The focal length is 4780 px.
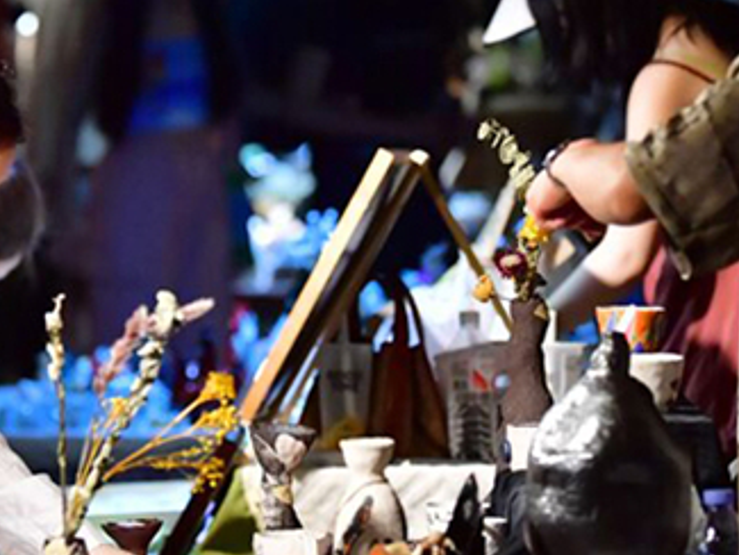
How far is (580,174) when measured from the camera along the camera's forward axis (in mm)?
6124

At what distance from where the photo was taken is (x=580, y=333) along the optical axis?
28.7 feet

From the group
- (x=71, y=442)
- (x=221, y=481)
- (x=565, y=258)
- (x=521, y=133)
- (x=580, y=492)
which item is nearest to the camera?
(x=580, y=492)

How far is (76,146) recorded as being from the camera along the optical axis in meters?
12.1

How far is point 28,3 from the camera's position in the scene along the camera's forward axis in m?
13.2

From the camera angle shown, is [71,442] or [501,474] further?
[71,442]

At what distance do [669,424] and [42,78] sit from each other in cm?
599

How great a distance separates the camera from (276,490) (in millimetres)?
6622

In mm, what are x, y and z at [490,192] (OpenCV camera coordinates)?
(301, -213, 11954)

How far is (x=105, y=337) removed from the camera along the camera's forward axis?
41.3ft

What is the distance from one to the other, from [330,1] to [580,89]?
315 centimetres

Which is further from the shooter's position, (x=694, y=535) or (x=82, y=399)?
(x=82, y=399)

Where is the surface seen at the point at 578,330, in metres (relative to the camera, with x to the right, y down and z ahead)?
(0.38, 0.10, 8.79)

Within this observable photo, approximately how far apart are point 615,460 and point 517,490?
60 centimetres

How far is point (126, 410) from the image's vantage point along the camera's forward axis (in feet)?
19.7

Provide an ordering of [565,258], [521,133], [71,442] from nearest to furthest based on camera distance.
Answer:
[565,258], [71,442], [521,133]

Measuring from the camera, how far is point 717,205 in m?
5.95

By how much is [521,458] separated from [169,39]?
18.4 feet

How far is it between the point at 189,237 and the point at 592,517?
6.33m

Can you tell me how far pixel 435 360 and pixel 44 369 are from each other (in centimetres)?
422

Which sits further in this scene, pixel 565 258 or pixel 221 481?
pixel 565 258

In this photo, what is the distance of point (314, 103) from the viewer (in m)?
12.8

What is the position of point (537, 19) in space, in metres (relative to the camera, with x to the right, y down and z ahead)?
(0.31, -0.48, 8.84)
